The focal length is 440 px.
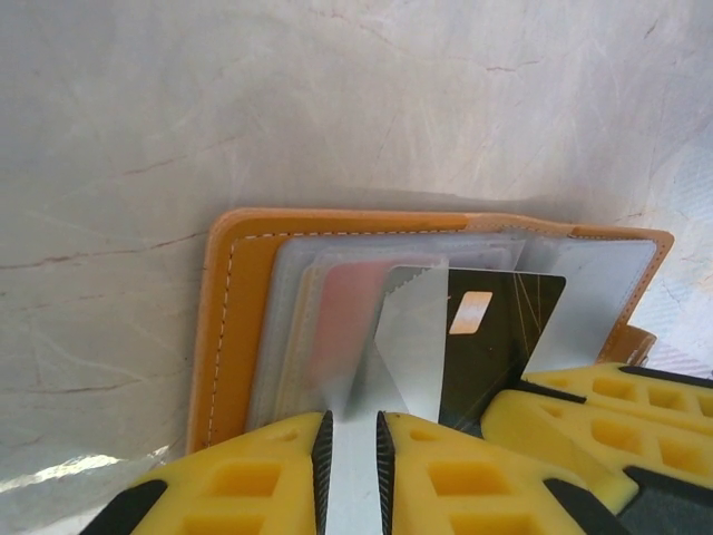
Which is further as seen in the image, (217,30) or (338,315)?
(338,315)

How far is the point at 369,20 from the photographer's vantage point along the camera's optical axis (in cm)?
6.8

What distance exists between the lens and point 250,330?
0.252 feet

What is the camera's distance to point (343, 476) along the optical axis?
0.107 metres

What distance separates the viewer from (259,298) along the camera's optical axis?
7.5 cm

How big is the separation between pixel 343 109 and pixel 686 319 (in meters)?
0.341

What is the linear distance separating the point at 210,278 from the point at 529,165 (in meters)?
0.085

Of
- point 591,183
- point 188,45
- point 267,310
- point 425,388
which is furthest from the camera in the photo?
point 591,183

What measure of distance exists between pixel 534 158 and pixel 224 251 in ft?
0.273

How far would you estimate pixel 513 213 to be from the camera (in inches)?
4.58

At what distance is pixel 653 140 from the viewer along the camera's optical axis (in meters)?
0.147

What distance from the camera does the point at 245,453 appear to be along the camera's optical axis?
0.232 ft

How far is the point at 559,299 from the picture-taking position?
10.9 cm

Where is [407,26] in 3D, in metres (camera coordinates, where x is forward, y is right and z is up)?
(0.073, 0.010, 0.041)

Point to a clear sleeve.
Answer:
[407,323]

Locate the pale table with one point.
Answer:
(334,100)

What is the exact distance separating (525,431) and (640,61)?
0.345ft

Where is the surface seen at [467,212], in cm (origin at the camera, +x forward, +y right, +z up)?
(10.5, 2.8, 1.4)

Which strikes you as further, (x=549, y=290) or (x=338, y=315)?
(x=549, y=290)
